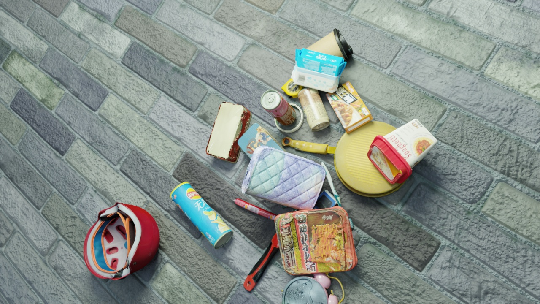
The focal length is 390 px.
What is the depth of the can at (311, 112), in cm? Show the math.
Opposite edges: (304, 87), (321, 130)
Physical span across the view: about 12.7 cm
Apparent span = sqrt((321 - 304)^2 + (130 - 87)^2) = 46 px
Depth = focal length * physical span / apparent span = 390 * 12.7 / 46 = 107.7 cm
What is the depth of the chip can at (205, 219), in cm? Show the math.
Opposite edges: (177, 185), (226, 242)
Physical span across the view: about 21.9 cm
Apparent span = sqrt((226 - 177)^2 + (242 - 185)^2) = 75 px
Depth = focal length * physical span / apparent span = 390 * 21.9 / 75 = 113.9 cm
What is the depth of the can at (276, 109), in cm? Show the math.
Opposite edges: (263, 92), (293, 122)
Physical span across the view: about 11.3 cm
Apparent span = sqrt((293 - 263)^2 + (122 - 92)^2) = 42 px
Depth = focal length * physical span / apparent span = 390 * 11.3 / 42 = 104.9 cm
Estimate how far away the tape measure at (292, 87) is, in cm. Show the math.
Opposite edges: (282, 86), (297, 97)
Physical span across the view: about 5.5 cm
Apparent span = sqrt((297 - 282)^2 + (97 - 86)^2) = 19 px
Depth = focal length * physical span / apparent span = 390 * 5.5 / 19 = 112.9 cm
